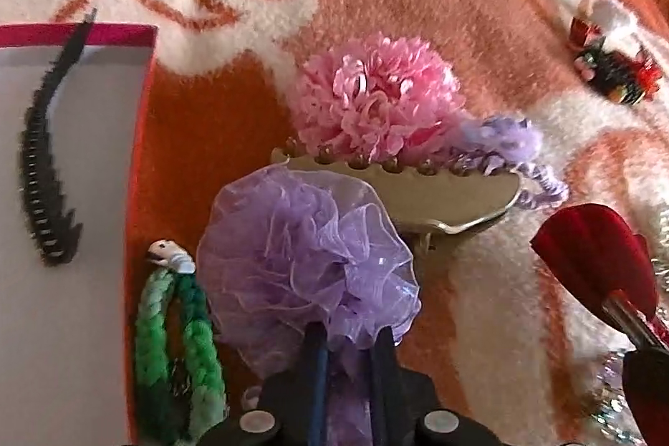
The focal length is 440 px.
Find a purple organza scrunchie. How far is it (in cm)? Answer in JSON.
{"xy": [294, 248], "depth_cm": 11.9}
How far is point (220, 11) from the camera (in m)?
0.28
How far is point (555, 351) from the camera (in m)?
0.18
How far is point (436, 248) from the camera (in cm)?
20.1
